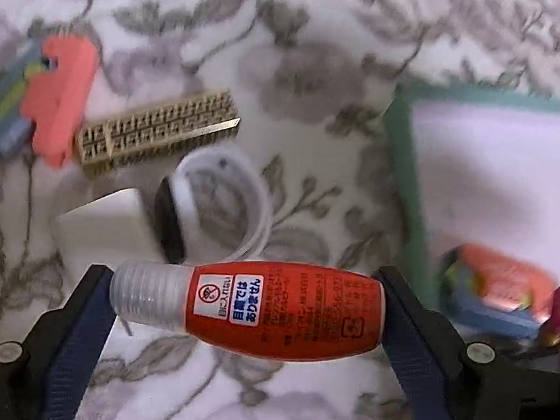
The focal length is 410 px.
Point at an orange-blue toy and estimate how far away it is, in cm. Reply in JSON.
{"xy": [44, 102], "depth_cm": 18.5}
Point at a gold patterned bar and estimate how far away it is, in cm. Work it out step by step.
Location: (160, 135)
Endpoints: (73, 153), (236, 108)
Span in the image = √((236 − 73)² + (153 − 108)²) = 169 px
Actual span ≈ 8.2 cm
Distance = focal length × actual span / span in the image = 410 × 8.2 / 169 = 19.9 cm
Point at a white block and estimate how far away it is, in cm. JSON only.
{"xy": [110, 228], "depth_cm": 15.6}
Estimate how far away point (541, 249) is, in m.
0.198
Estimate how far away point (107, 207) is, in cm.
15.9
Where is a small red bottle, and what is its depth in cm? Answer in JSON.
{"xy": [275, 310], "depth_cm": 9.8}
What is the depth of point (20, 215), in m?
0.181
